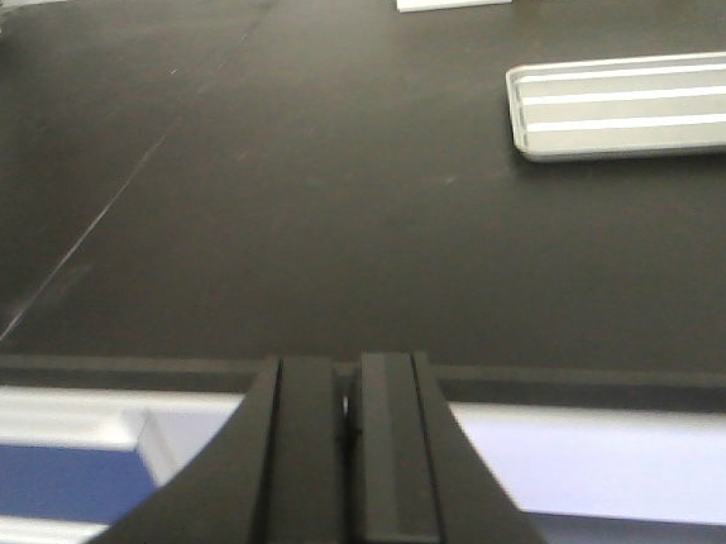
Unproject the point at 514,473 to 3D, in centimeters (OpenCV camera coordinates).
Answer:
(8.0, 10.7, 34.0)

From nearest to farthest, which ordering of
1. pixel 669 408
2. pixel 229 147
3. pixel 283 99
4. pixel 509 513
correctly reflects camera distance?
pixel 509 513 < pixel 669 408 < pixel 229 147 < pixel 283 99

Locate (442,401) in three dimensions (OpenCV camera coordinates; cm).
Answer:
(1.3, 2.1, 10.4)

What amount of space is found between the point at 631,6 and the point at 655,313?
43.3cm

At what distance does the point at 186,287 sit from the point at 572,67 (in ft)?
1.16

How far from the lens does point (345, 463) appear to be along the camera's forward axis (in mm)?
91

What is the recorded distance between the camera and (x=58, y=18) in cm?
89.4

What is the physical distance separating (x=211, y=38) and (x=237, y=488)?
0.73 metres

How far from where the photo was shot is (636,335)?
296mm

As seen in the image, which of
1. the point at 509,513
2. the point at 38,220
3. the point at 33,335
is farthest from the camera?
the point at 38,220

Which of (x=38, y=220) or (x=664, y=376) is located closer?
(x=664, y=376)

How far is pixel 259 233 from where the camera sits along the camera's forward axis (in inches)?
15.59

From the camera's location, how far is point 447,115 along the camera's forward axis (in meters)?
0.49

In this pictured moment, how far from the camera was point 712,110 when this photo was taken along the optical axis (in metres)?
0.43

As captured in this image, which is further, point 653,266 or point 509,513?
point 653,266

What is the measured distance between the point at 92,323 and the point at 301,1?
0.58m

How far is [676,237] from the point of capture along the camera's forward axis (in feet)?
1.12

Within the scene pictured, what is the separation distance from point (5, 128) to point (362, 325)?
453mm

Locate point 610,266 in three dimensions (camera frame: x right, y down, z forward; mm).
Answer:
(130, -3, 332)

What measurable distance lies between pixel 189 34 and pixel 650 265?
0.62m

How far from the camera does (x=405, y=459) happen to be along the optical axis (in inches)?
3.46

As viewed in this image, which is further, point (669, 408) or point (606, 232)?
point (606, 232)

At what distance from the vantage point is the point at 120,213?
0.44m
